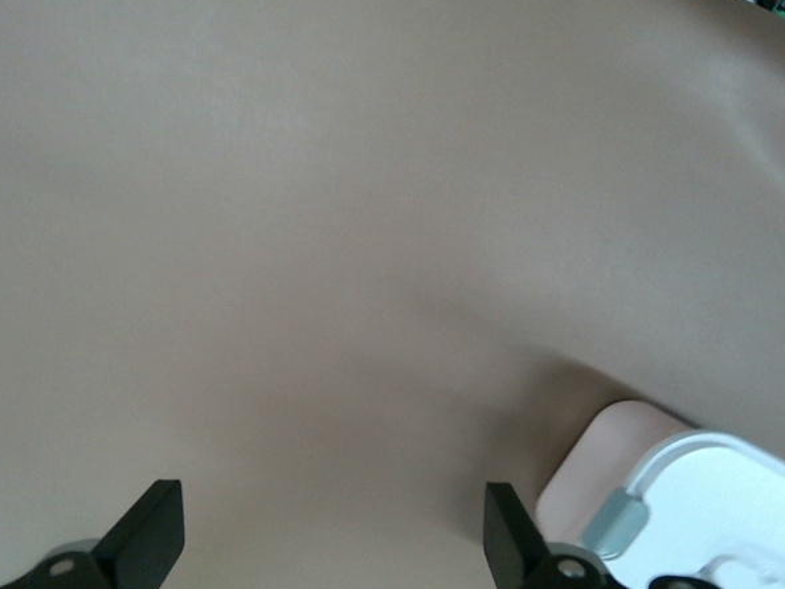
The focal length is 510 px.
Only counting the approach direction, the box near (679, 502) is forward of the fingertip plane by 27.3 cm.
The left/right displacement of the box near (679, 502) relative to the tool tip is 28.6 cm to the right.
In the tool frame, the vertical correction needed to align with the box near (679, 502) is 12.6 cm down.
